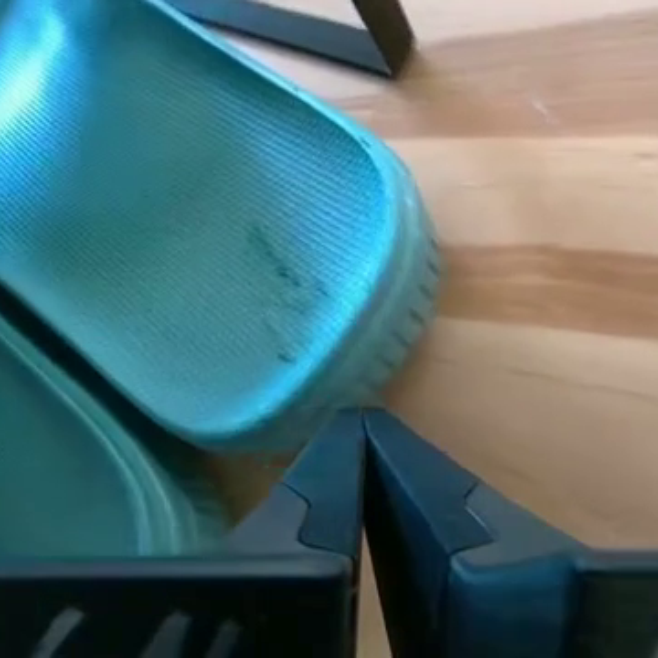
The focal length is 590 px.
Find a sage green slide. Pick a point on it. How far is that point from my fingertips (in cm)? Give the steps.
Where the fingertips would meet: at (367, 431), depth ≈ 10.9 cm
Sage green slide: at (52, 137), depth ≈ 16.2 cm
Ahead = object depth − fingertip depth = 16.2 − 10.9 = 5.3 cm
Right of the fingertips ≈ -8.2 cm
Down from the fingertips ≈ -7.2 cm
Total distance = √(ahead² + right² + down²) = √(5.3² + (-8.2)² + (-7.2)²) = 12.1 cm
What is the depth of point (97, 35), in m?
0.160
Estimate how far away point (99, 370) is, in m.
0.141
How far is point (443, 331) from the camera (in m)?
0.134
